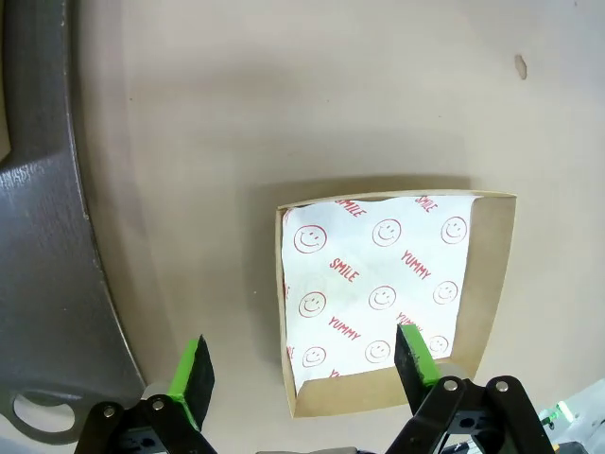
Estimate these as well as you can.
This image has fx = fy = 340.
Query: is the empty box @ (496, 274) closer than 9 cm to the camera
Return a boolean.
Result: false
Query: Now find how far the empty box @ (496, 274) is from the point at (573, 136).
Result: 11.9 cm
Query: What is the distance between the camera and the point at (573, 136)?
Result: 18.3 cm
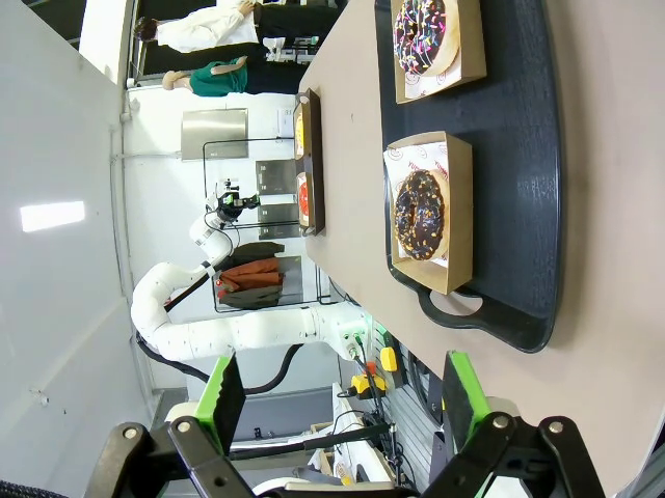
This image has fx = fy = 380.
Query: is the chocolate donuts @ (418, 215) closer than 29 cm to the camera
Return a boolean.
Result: false
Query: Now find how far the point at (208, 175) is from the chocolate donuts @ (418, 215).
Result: 435.6 cm
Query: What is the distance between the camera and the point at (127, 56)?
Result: 382.4 cm
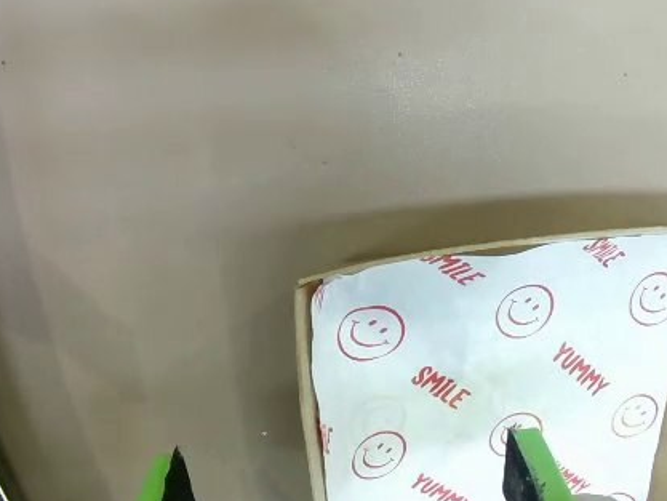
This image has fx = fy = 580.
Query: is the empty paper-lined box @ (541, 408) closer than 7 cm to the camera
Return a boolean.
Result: false
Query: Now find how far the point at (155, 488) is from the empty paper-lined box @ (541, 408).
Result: 12.0 cm
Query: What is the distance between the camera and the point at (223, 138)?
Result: 14.2 cm
